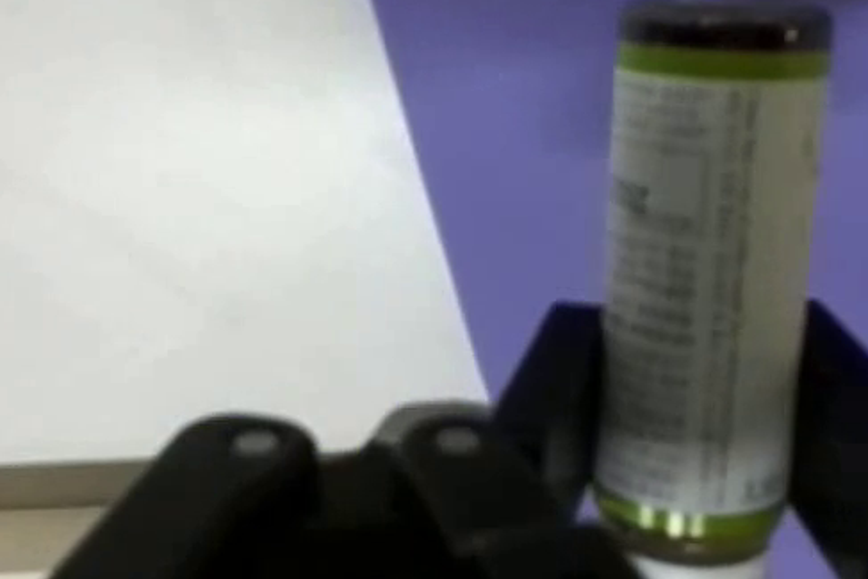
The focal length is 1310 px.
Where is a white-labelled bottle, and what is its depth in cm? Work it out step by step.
Pixel: (710, 193)
Opposite edges: (604, 321), (801, 336)
Size in pixels = √((801 − 604)² + (336 − 321)²) = 198 px
True size ≈ 2.3 cm
Depth = focal length × true size / size in pixels = 1310 × 2.3 / 198 = 15.2 cm
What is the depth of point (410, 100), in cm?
25.4
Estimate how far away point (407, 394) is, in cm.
27.9
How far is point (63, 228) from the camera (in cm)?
26.6
